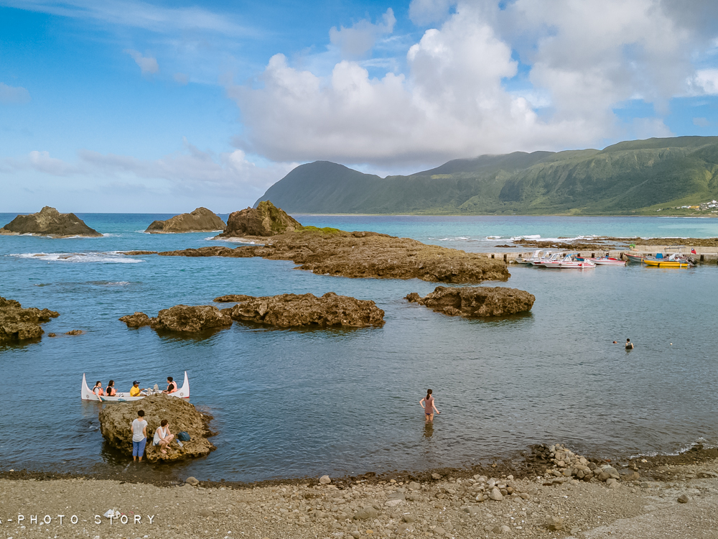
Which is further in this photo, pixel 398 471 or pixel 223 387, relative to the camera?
pixel 223 387

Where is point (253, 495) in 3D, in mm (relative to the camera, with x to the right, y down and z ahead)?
(-3026, 6456, 14344)

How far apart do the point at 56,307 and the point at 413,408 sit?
36.6 metres

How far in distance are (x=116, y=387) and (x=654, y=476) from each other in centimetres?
2282

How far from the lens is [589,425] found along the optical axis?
19577 mm

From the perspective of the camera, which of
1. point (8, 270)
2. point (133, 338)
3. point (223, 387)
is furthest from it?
point (8, 270)

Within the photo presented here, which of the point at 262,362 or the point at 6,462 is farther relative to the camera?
the point at 262,362

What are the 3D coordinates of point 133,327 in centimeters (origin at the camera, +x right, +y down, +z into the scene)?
(-1625, 419, 3633)

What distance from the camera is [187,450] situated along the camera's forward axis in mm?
17095

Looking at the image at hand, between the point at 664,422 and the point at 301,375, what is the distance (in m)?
16.3

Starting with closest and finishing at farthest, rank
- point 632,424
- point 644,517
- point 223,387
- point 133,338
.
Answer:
point 644,517
point 632,424
point 223,387
point 133,338

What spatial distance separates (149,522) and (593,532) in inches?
429

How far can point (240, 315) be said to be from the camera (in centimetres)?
3817

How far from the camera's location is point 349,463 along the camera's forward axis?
16751 mm

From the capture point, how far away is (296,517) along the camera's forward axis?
12918 mm

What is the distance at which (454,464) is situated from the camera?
1663cm

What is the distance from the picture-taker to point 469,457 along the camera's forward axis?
17.1m

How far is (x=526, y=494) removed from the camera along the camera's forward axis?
1400 cm

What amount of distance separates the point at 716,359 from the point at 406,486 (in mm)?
23335

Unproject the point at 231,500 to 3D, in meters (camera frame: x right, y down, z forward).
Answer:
(-3.54, 6.41, 13.94)

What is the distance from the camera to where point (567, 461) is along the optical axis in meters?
16.2

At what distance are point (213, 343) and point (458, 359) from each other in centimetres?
1551
